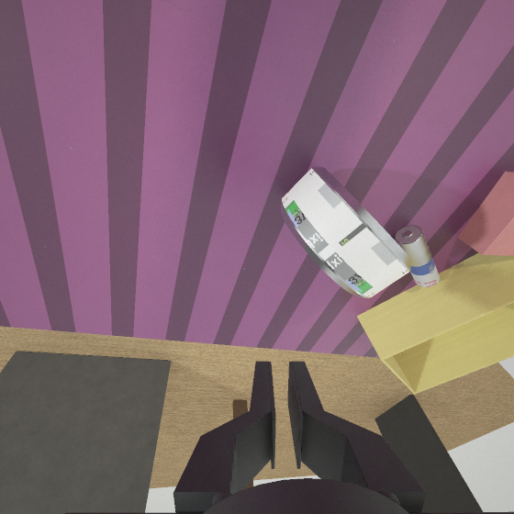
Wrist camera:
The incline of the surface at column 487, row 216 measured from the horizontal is 90°.
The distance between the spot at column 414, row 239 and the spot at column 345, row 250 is 120 mm.
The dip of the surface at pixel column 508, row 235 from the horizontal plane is 0°.
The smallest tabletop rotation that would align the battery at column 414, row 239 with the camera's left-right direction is 52°.
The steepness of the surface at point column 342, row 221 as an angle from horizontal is 46°.
